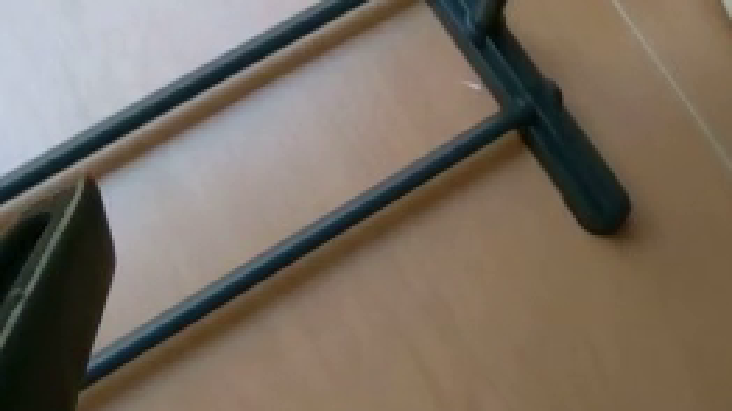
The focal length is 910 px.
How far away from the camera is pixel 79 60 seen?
0.802m

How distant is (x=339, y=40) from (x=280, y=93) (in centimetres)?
7.3

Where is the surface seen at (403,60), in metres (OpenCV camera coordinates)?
(0.035, -0.128, 0.816)

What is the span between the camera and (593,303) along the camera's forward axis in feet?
2.490

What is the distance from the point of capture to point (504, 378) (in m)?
0.738

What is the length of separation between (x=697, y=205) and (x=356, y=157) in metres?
0.299

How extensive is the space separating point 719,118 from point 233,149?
432 mm

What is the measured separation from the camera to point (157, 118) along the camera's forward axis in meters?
0.791

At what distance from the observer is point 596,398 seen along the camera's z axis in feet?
2.417

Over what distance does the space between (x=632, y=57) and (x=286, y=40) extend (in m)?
0.312

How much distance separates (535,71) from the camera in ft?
2.594

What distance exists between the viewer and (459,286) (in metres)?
0.758

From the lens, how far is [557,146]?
77.0cm

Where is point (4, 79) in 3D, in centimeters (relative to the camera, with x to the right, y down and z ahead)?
(-31.0, -10.8, 79.4)

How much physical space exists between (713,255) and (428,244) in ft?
0.809

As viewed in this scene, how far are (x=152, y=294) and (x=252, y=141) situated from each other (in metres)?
0.156

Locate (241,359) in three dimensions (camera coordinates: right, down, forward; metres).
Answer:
(-0.100, 0.125, 0.735)

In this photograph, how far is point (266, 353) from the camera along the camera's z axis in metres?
0.737
